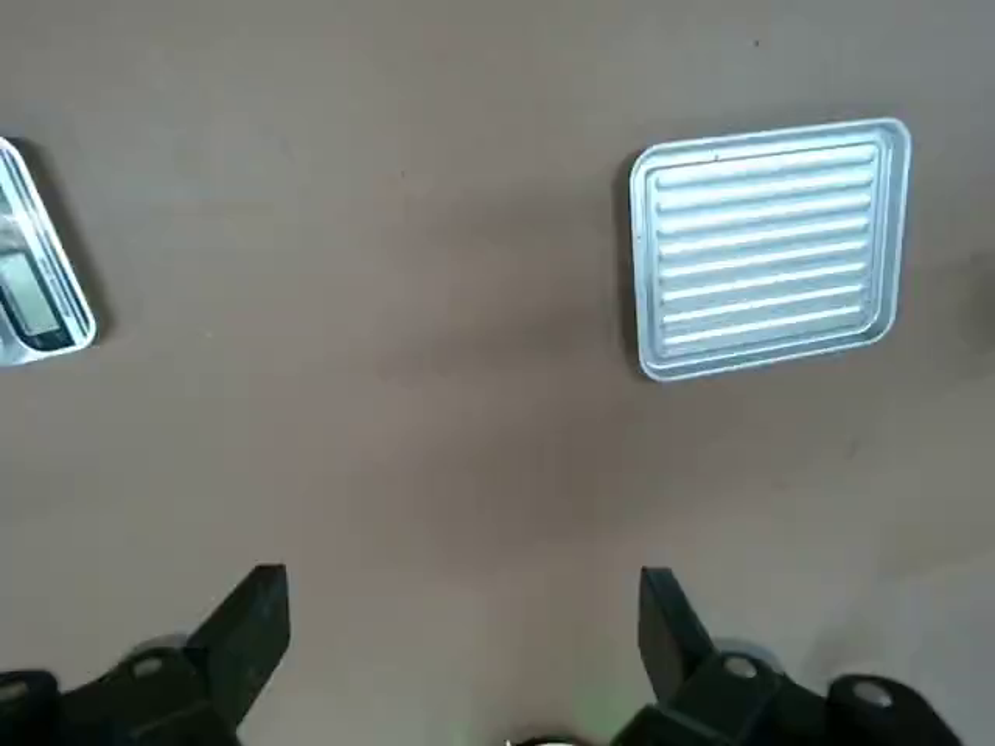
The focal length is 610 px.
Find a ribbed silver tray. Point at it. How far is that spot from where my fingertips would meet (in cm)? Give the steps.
Where the fingertips would meet: at (468, 577), depth ≈ 15.6 cm
Ribbed silver tray: at (768, 232), depth ≈ 52.4 cm
Forward = object depth - fingertip depth = 52.4 - 15.6 = 36.8 cm
Right of the fingertips ≈ 24.3 cm
Down from the fingertips ≈ -18.1 cm
Straight-line distance = √(forward² + right² + down²) = √(36.8² + 24.3² + (-18.1)²) = 47.7 cm
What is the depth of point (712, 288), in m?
0.53
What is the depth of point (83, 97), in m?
0.40
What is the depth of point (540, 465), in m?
0.55
